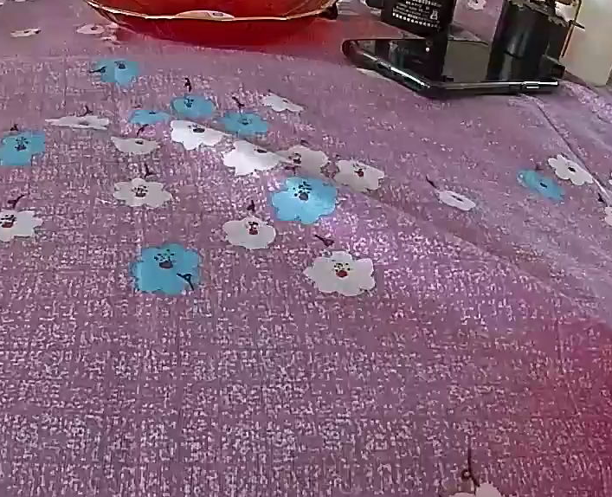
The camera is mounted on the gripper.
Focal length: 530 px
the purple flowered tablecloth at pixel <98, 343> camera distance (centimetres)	13.5
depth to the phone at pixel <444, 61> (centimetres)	33.0
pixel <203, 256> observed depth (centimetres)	16.6
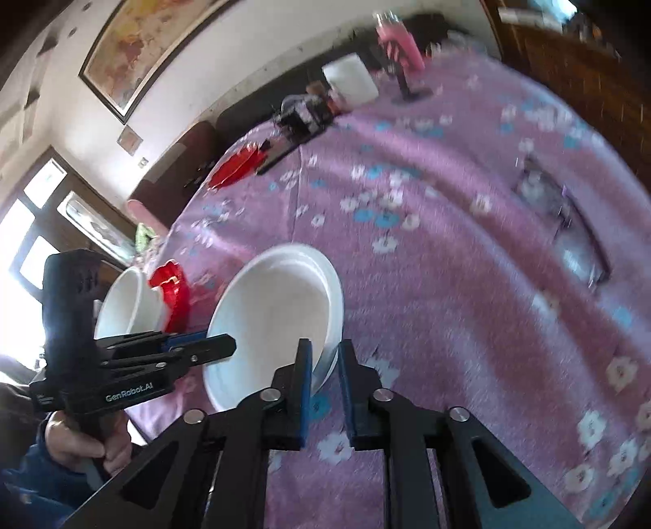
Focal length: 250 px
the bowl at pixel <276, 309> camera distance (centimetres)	19.5
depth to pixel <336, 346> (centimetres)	12.4
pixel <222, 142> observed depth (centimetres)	161.5
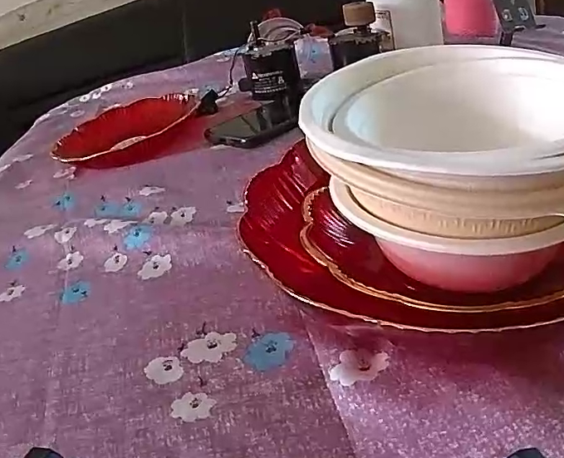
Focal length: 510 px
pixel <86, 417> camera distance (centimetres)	21.0
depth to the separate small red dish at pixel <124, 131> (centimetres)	55.2
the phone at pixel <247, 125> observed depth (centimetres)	46.4
